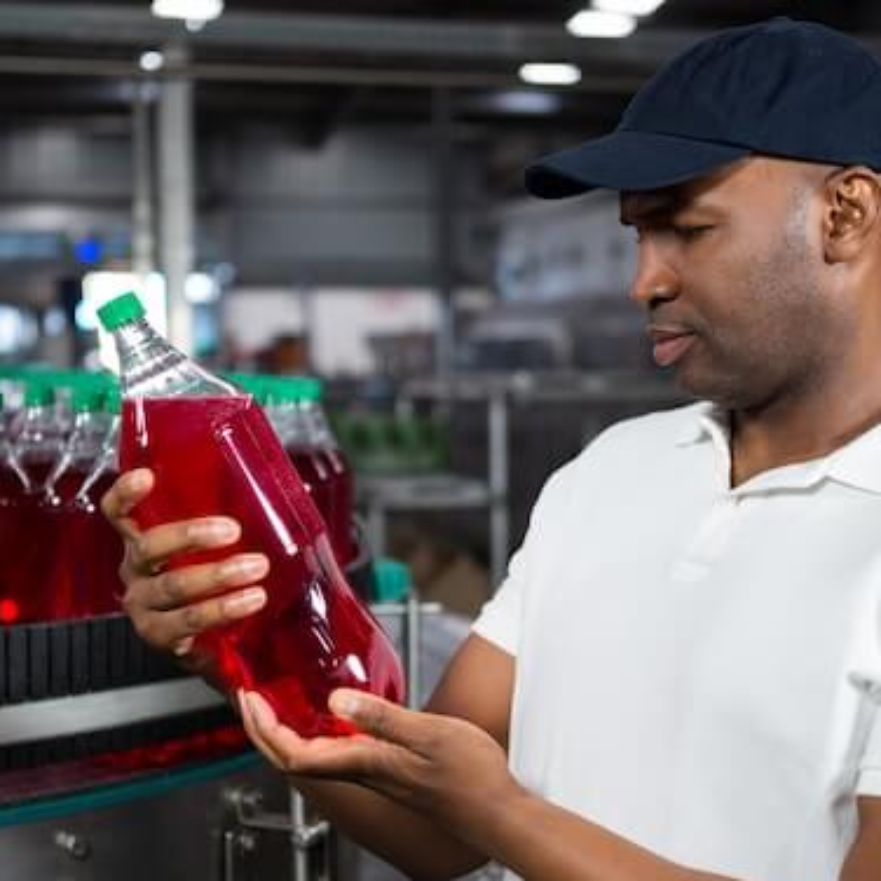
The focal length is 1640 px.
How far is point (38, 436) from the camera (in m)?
1.674
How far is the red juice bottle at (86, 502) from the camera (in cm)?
157.0
